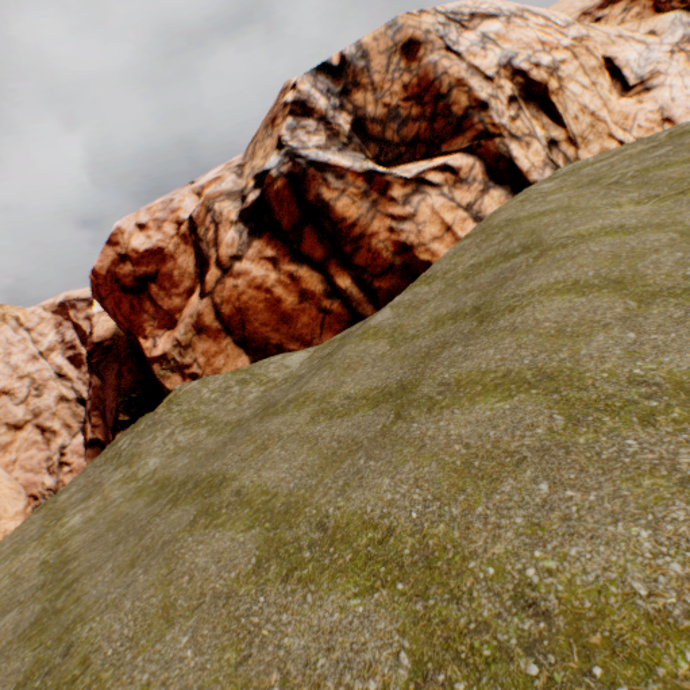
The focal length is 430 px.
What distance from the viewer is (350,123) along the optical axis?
23258 mm

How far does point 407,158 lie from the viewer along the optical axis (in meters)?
22.1

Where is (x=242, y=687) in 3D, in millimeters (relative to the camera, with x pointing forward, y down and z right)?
(3687, 3030, -899)

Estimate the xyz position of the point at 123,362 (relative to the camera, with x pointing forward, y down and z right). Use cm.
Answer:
(3199, 136, -1578)

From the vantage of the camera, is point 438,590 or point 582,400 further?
point 582,400

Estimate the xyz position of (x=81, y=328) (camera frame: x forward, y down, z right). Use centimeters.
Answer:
(4903, -159, -2848)

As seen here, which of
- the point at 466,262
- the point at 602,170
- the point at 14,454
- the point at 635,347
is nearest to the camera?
the point at 635,347

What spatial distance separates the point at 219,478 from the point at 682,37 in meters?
38.9

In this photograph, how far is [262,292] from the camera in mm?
22308

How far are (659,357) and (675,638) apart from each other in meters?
3.70

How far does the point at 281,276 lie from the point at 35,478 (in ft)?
151

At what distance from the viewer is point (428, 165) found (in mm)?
20457

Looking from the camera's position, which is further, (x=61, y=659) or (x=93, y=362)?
(x=93, y=362)

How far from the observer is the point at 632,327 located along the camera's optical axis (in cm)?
599

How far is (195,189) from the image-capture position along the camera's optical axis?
86.6ft

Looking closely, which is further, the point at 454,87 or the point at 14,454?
the point at 14,454

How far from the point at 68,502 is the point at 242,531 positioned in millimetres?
16465

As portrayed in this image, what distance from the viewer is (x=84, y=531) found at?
1441cm

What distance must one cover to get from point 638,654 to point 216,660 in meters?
3.76

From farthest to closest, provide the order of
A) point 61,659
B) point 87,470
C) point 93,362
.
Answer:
point 93,362 → point 87,470 → point 61,659

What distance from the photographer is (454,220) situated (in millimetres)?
19578

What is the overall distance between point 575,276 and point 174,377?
843 inches

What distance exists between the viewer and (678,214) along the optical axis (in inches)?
383
